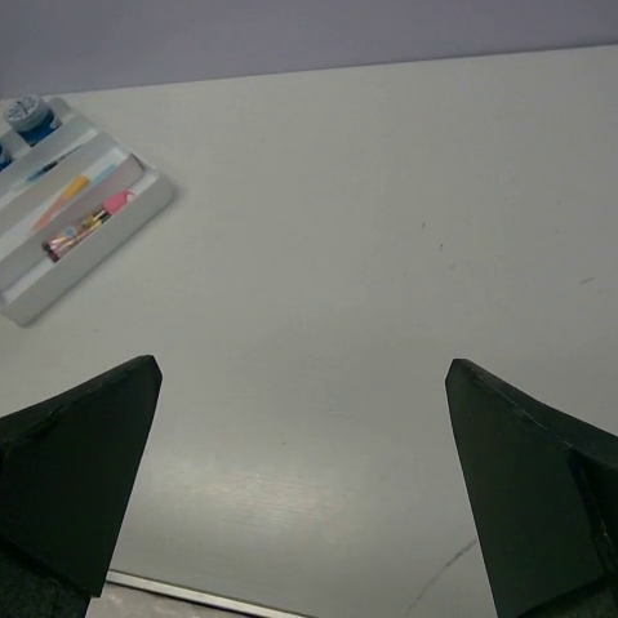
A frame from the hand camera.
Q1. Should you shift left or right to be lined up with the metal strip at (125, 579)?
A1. left

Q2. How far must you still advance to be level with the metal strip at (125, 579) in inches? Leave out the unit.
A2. 0.8

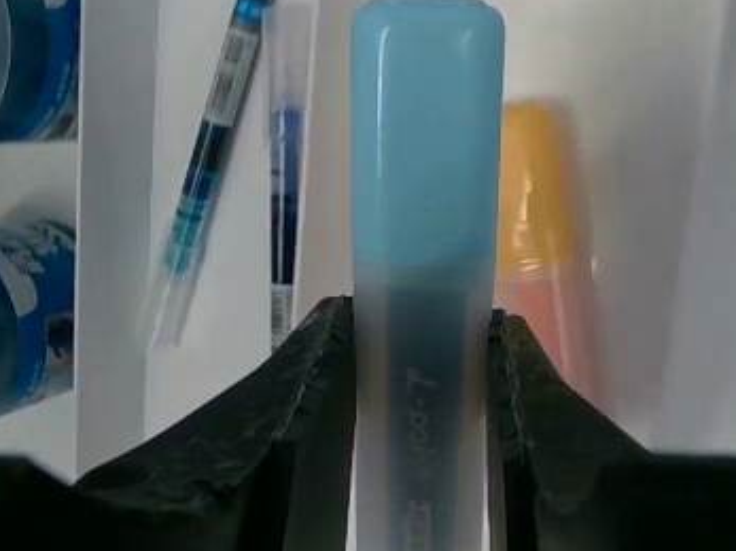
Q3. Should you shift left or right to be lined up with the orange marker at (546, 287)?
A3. right

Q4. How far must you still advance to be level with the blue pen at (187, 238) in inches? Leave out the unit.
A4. 3.5

